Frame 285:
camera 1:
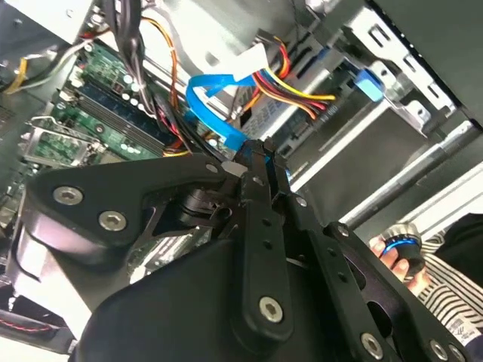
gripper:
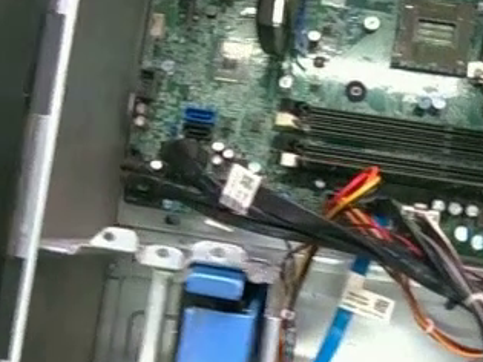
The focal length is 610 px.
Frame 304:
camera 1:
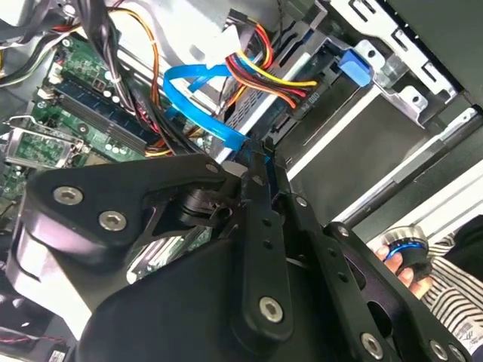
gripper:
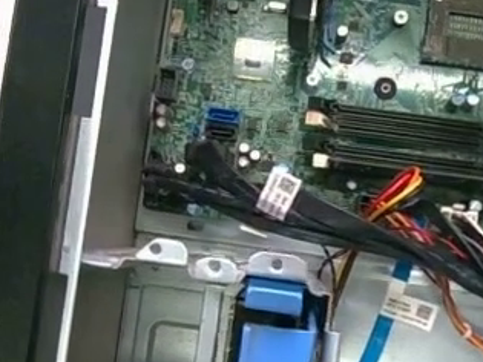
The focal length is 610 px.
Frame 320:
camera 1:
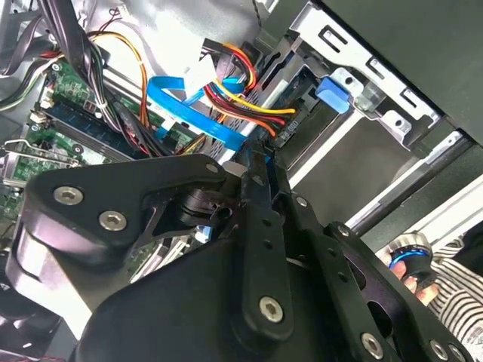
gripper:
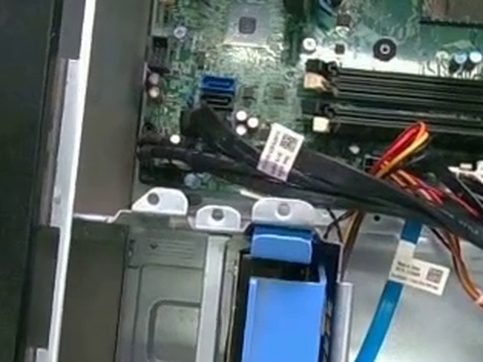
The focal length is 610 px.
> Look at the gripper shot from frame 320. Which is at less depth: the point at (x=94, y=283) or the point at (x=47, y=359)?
point at (x=47, y=359)
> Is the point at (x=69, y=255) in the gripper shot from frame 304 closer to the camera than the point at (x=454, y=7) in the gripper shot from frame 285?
yes
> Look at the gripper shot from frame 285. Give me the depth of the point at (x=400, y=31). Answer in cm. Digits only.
34
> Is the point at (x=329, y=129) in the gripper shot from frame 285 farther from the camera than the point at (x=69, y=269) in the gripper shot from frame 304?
yes
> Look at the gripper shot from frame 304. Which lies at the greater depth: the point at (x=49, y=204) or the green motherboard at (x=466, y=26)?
green motherboard at (x=466, y=26)
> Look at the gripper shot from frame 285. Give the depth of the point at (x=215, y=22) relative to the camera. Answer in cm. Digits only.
35
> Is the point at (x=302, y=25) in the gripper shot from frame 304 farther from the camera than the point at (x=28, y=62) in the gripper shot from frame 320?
yes
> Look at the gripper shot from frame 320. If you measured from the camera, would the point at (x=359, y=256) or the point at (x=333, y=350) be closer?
point at (x=333, y=350)
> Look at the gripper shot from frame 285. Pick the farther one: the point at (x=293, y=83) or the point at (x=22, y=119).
point at (x=293, y=83)
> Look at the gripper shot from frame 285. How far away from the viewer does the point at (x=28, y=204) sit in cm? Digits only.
19
